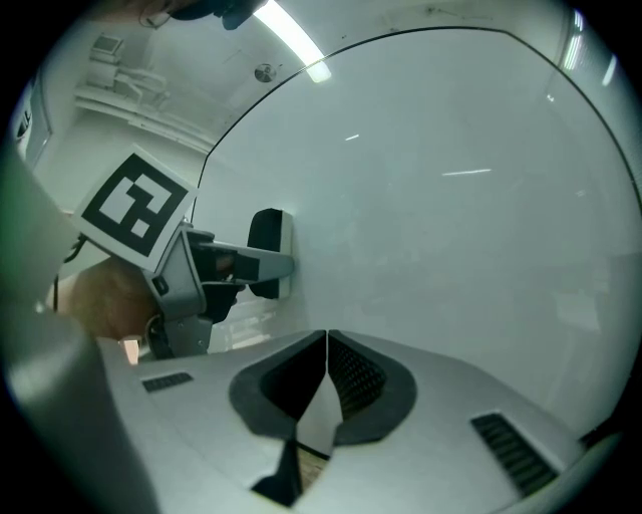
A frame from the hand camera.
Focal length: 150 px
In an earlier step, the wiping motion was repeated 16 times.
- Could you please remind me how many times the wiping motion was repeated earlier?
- The wiping motion was repeated 16 times.
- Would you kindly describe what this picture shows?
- A fisheye view past a grey gripper with black fingers shows a second gripper, bearing a black-and-white square marker, holding a black and white object against a large glossy white board.
- Are the camera and the point at column 426, row 237 separated by more than 5 centimeters?
- yep
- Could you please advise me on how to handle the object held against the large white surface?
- Grip it firmly by its sides and keep its flat face against the surface with light, even pressure.
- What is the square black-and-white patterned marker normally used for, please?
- Visual tracking and locating by cameras.
